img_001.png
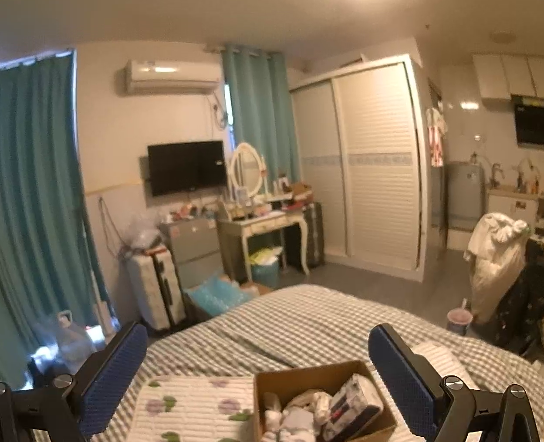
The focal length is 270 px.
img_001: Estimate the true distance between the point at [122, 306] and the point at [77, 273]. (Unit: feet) 1.6 ft
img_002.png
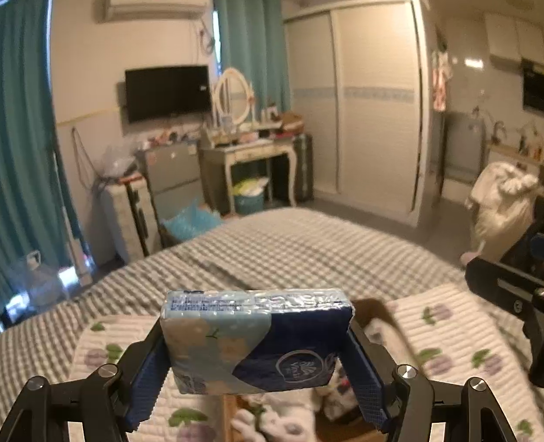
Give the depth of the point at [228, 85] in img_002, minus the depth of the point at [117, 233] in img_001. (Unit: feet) 1.0 ft
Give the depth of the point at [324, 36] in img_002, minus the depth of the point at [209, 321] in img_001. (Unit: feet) 4.5 ft
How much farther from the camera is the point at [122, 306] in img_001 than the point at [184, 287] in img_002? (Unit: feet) 4.7 ft
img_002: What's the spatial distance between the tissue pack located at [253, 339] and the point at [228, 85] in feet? 8.2 ft
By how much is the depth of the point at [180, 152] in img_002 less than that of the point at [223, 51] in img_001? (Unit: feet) 2.1 ft
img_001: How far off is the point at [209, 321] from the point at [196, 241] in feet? 4.2 ft
